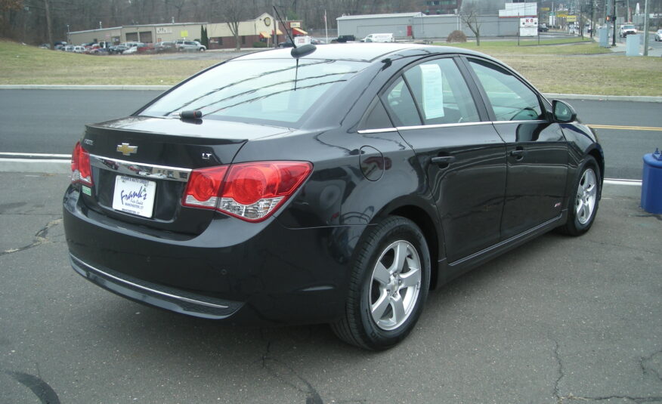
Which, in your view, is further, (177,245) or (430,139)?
(430,139)

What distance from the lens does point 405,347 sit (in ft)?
11.6

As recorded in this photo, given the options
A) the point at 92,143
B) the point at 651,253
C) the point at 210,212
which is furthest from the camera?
the point at 651,253

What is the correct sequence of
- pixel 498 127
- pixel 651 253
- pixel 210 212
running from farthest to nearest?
1. pixel 651 253
2. pixel 498 127
3. pixel 210 212

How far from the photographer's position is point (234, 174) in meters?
2.86

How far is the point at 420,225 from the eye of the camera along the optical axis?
369cm

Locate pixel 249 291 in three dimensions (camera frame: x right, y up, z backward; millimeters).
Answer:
(-374, -410, -2879)

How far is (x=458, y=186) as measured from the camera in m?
3.80

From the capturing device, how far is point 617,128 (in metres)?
11.7

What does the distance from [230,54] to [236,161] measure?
166ft

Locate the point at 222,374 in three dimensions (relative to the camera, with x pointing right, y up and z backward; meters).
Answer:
(-0.56, -0.89, -3.21)

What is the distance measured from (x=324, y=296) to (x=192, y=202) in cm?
78

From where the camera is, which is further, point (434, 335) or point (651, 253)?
point (651, 253)

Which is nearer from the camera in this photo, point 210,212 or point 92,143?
point 210,212

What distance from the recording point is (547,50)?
49125mm

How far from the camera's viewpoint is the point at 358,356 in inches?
134

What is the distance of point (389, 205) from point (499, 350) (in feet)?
3.43

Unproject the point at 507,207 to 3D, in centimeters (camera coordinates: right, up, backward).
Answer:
(121, -4, -430)

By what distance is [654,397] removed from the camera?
3010 mm

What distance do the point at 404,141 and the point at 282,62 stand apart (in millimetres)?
1079

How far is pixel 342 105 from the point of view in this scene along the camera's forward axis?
336 centimetres

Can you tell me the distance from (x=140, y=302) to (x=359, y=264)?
1.11 metres

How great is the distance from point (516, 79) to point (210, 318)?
3.12m
